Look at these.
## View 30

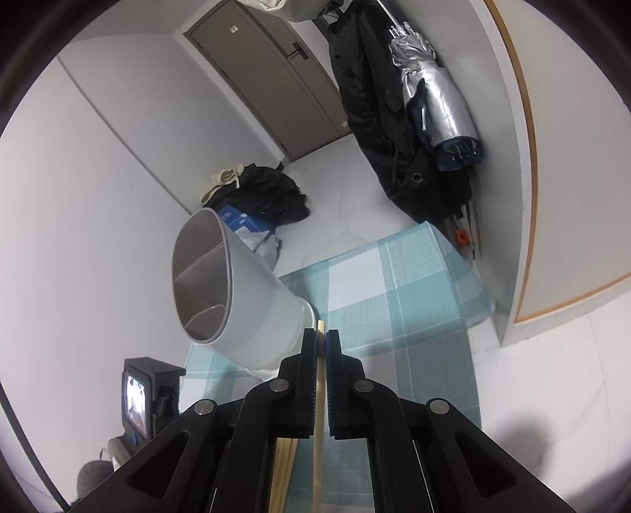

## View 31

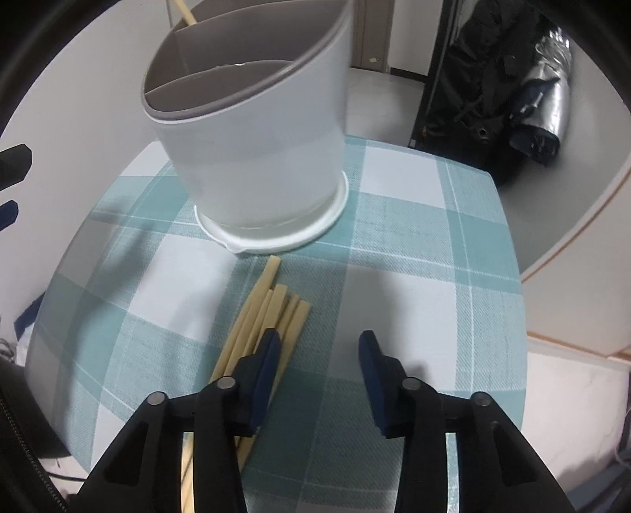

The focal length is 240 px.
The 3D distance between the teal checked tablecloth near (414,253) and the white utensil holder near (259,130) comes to 124 mm.
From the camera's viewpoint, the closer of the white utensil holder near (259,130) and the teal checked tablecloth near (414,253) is the white utensil holder.
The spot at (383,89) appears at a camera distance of 1324 mm.
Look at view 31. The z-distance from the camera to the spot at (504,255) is 158 mm.
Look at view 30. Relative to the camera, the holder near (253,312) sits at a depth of 209 mm.
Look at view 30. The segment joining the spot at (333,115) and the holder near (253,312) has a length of 2384 mm.
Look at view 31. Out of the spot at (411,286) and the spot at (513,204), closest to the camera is the spot at (411,286).
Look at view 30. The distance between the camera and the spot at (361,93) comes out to 277 mm.
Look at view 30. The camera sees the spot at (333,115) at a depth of 2003 mm.
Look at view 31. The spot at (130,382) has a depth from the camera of 109 mm.
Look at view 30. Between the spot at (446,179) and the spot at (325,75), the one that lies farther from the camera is the spot at (325,75).
